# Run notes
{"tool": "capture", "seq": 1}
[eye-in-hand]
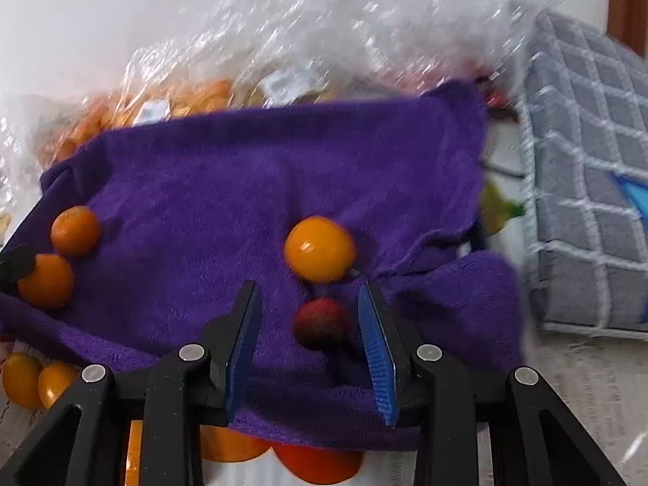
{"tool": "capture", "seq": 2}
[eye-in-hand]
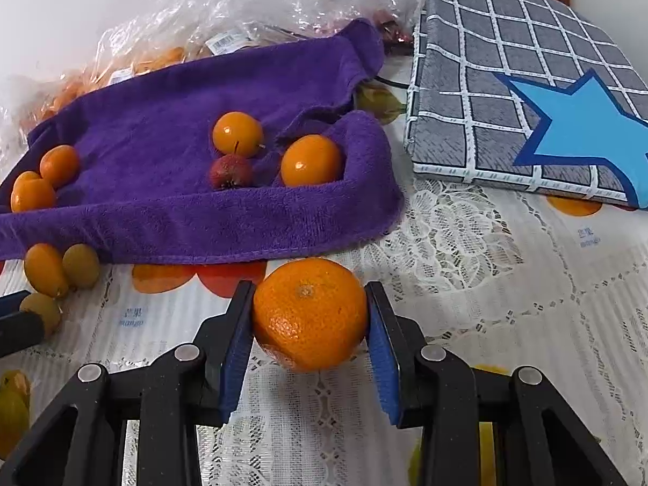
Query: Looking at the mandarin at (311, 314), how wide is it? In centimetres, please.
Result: 3.7 cm
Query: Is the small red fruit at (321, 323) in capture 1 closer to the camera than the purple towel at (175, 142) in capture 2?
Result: yes
